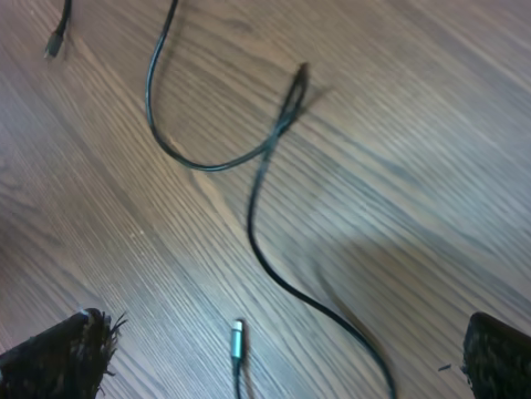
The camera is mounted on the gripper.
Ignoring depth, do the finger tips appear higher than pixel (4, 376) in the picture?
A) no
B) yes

B) yes

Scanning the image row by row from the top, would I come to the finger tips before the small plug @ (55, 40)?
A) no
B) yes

A) no

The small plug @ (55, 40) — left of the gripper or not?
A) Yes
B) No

A) Yes

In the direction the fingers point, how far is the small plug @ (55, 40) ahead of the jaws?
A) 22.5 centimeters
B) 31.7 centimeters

B) 31.7 centimeters

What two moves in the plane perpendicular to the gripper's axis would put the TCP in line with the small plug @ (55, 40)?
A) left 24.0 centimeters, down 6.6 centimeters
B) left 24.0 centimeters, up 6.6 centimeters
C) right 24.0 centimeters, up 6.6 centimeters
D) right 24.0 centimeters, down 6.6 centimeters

B) left 24.0 centimeters, up 6.6 centimeters

